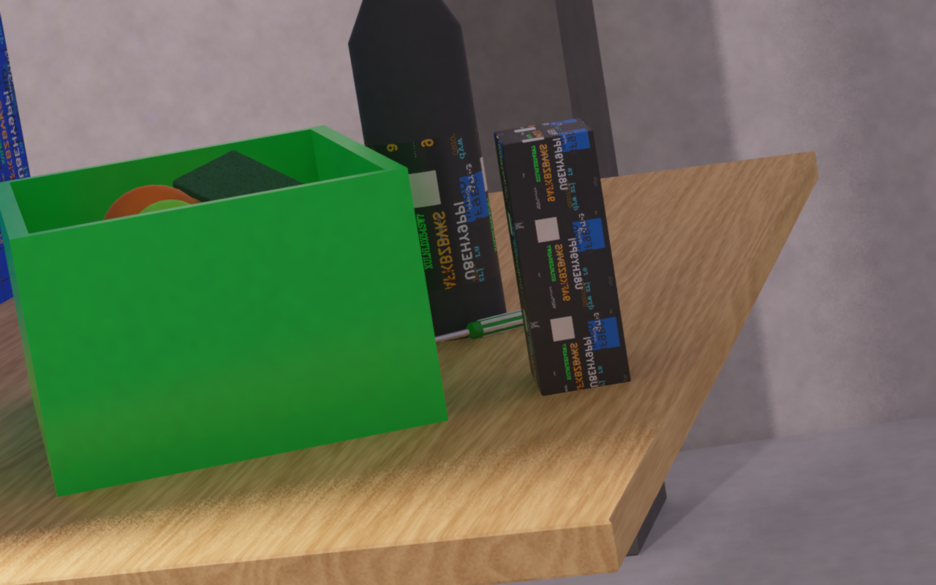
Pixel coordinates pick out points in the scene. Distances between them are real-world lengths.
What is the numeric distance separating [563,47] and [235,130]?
3.273 ft

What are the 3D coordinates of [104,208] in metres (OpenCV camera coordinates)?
(-0.279, -0.064, 2.181)

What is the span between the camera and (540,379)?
1904mm

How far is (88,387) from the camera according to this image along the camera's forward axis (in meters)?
1.828

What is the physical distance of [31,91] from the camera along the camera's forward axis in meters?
5.510

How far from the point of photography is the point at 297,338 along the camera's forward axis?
185.0 centimetres

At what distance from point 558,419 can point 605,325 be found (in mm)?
101

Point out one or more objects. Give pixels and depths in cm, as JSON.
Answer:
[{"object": "box", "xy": [562, 256], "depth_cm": 189.2}]

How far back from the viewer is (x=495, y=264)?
218.4 centimetres

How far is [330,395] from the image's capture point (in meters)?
1.859

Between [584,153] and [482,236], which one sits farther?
[482,236]

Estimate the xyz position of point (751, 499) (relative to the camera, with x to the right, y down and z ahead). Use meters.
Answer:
(0.509, 0.371, 5.106)

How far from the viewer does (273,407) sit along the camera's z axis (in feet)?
6.078

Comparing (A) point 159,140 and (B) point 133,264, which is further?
(A) point 159,140

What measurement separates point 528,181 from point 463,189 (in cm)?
27.6

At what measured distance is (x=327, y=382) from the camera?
6.094 feet

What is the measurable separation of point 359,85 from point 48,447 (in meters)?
0.458

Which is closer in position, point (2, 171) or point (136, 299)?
point (136, 299)
